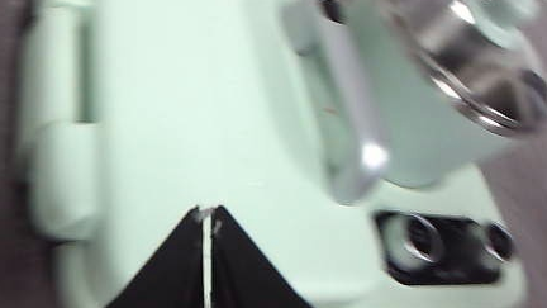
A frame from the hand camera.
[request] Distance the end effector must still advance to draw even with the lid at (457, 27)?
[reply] Still 0.284 m.
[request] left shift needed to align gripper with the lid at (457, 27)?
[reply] Nope
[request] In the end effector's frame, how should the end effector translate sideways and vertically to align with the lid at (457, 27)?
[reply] You'd move 0.172 m right and 0.030 m down.
